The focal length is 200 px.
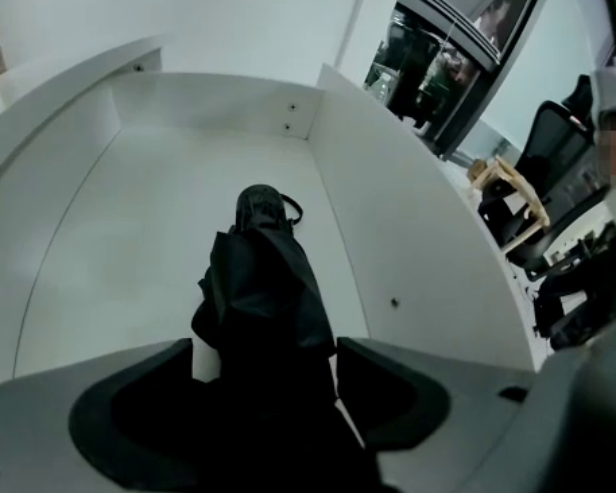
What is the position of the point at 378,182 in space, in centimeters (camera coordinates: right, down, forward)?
(5.7, -5.1, 16.0)

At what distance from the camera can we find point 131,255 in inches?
4.90

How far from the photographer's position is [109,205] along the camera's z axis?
0.135 metres

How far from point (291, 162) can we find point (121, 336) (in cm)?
25.8

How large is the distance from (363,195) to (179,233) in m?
0.164

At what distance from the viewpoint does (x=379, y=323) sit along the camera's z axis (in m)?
0.153

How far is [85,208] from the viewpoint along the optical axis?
12.2 cm

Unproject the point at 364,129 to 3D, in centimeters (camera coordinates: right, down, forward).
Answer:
(5.5, -10.6, 17.2)

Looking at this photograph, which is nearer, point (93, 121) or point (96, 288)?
point (96, 288)

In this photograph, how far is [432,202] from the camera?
0.378 ft

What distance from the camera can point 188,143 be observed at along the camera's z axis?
0.698 ft

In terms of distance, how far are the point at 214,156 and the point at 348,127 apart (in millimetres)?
156

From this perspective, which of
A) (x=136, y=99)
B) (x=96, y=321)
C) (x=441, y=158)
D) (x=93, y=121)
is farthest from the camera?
(x=441, y=158)

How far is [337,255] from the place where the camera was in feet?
0.646

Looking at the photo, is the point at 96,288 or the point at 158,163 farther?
the point at 158,163

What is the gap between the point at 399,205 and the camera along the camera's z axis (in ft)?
0.461

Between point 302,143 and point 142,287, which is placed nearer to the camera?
point 142,287

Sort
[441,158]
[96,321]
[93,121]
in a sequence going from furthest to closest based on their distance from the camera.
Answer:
[441,158], [93,121], [96,321]

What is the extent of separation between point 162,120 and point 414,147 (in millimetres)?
301

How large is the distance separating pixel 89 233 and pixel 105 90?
0.627 feet

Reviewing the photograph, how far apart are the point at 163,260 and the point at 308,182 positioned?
0.592 feet

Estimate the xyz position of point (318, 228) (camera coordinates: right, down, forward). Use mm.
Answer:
(11, -18, 207)

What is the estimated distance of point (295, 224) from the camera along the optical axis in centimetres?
19.9
